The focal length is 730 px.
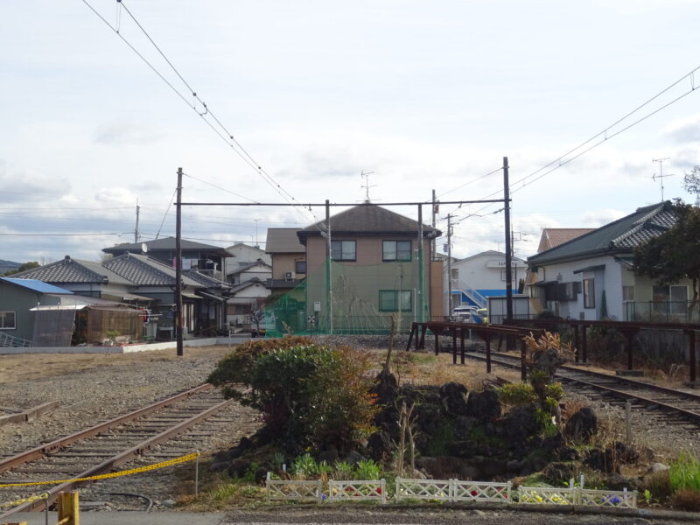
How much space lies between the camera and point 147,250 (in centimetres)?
6662

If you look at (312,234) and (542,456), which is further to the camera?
(312,234)

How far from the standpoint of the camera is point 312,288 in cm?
4219

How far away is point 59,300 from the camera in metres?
37.2

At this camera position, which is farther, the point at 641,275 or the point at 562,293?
the point at 562,293

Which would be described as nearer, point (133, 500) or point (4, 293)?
point (133, 500)

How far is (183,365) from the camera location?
26.3 m

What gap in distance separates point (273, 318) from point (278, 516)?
32050 millimetres

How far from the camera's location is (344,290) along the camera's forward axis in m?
40.8

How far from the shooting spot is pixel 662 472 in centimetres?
791

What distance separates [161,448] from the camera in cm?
1128

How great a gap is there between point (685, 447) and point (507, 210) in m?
20.2

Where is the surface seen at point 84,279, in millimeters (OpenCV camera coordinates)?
(-15466, 994, 42656)

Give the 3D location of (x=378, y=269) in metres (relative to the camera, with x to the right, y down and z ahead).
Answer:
(1.68, 0.44, 43.38)

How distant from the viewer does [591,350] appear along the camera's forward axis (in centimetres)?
2570

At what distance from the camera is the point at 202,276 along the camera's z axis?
56.4 metres

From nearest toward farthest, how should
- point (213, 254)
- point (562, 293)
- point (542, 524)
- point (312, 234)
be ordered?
point (542, 524) < point (562, 293) < point (312, 234) < point (213, 254)

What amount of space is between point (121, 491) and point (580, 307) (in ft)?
95.8

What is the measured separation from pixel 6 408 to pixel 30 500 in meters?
8.81

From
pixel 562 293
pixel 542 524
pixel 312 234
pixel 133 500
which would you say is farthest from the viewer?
pixel 312 234

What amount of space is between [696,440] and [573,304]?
25.2 meters

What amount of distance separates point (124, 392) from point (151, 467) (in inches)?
380

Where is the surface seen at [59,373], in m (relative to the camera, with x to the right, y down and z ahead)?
(-9.42, 3.60, 23.80)
